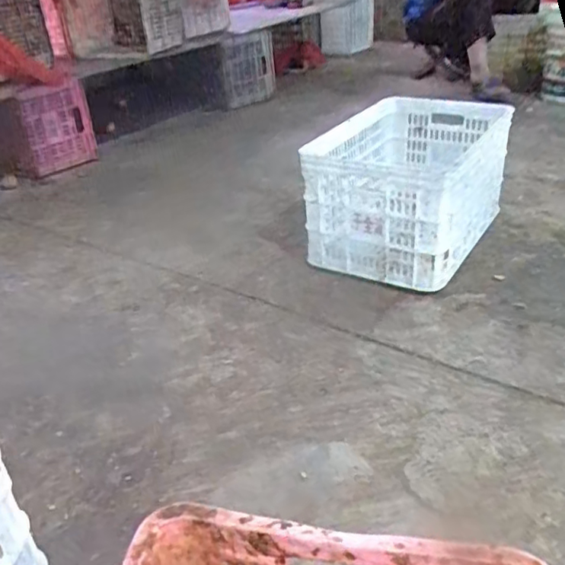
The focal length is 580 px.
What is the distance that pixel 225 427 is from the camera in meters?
1.005

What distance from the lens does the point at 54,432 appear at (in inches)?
39.98

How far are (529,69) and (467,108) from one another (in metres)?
1.006

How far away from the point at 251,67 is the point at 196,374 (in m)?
1.734

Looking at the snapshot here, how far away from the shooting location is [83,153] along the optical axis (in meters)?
2.085

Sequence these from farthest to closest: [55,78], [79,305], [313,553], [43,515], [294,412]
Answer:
1. [55,78]
2. [79,305]
3. [294,412]
4. [43,515]
5. [313,553]

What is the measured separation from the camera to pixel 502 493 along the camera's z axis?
846 millimetres

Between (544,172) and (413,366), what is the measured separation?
3.148ft

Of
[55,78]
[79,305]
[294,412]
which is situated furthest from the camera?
[55,78]

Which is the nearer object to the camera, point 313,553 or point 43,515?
point 313,553

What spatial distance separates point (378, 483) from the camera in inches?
34.38

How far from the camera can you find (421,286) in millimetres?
1271

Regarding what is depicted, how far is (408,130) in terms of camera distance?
1568mm

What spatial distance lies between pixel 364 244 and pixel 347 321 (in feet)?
0.594

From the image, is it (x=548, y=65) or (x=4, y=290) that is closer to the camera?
(x=4, y=290)

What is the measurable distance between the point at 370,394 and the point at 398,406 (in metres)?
0.057

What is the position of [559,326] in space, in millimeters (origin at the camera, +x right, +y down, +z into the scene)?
(543, 86, 1146)

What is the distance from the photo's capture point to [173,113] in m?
2.513

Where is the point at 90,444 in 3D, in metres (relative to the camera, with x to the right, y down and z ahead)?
(-0.324, 0.274, 0.988)

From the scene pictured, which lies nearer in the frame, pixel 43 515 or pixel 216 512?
pixel 216 512

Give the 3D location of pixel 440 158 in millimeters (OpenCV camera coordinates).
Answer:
(425, -335, 1573)

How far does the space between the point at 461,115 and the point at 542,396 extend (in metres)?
0.837

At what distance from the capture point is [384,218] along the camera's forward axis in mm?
1213
